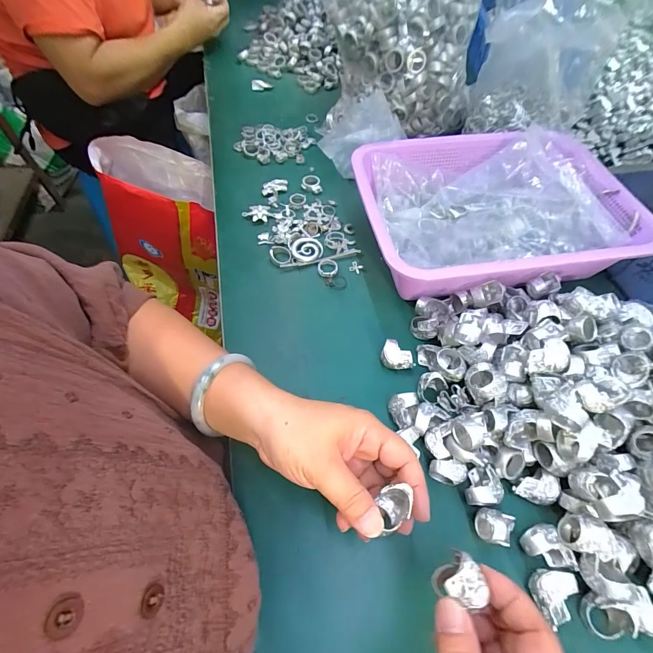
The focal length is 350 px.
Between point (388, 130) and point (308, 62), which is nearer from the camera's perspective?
point (388, 130)

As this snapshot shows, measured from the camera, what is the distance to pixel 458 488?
0.985 ft

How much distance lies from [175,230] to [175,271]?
0.481 feet

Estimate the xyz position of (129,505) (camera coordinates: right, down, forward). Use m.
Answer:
(-0.098, 0.089, 0.175)

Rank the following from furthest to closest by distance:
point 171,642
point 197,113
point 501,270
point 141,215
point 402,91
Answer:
point 197,113 → point 141,215 → point 402,91 → point 501,270 → point 171,642

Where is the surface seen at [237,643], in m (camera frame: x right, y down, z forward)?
(-0.053, 0.188, 0.208)

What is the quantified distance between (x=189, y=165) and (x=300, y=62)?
0.995ft

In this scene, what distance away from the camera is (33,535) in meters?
0.144

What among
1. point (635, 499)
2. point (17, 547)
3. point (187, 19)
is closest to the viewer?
point (17, 547)

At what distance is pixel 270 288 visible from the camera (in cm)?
41.2

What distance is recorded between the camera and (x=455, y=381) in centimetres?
33.0

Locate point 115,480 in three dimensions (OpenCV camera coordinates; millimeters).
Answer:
(-106, 77, 176)

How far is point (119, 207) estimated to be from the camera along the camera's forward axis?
2.075 feet

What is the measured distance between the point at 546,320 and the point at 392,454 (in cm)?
19.5

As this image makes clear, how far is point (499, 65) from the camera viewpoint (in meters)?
0.486

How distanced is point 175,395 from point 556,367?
30.5cm

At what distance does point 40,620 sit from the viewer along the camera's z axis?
0.139 m

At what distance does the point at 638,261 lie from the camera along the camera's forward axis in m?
0.394

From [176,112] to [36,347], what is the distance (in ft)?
2.832

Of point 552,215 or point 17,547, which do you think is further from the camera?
point 552,215

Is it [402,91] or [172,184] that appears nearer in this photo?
[402,91]

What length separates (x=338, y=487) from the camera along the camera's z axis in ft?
0.718

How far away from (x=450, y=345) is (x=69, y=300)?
12.42 inches
